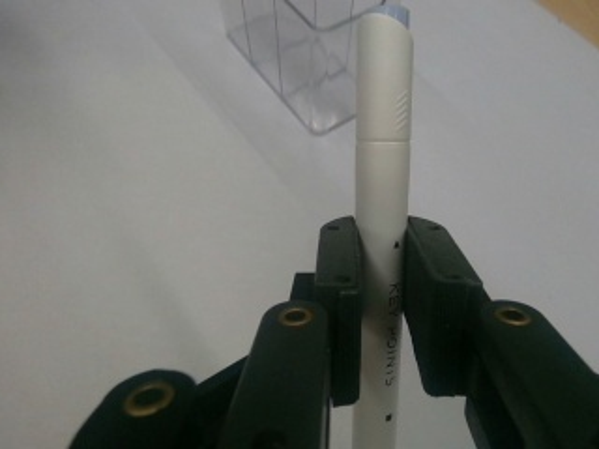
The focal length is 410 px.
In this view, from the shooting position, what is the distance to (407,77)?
7.3cm

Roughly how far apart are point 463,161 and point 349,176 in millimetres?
84

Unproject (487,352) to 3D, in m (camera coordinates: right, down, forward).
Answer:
(0.028, 0.019, 0.057)

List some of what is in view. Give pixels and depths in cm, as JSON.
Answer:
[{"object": "organizer", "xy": [311, 57], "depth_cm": 22.7}]

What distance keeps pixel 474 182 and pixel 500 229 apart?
38 millimetres

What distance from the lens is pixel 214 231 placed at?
0.834 feet

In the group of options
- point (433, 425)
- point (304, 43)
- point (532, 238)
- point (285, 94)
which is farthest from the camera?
point (285, 94)

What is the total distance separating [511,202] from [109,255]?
0.257 metres

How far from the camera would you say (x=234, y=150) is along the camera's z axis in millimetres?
281

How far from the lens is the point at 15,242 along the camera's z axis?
0.250 m

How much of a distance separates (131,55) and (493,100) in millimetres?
281

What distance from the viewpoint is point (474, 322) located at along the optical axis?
63mm

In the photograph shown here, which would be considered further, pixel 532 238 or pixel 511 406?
pixel 532 238

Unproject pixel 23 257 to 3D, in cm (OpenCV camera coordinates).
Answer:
(-15.6, 1.9, 24.5)

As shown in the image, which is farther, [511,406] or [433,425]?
[433,425]

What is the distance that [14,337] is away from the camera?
225 millimetres

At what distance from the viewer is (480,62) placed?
0.324 meters

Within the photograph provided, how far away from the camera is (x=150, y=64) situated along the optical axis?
316 mm
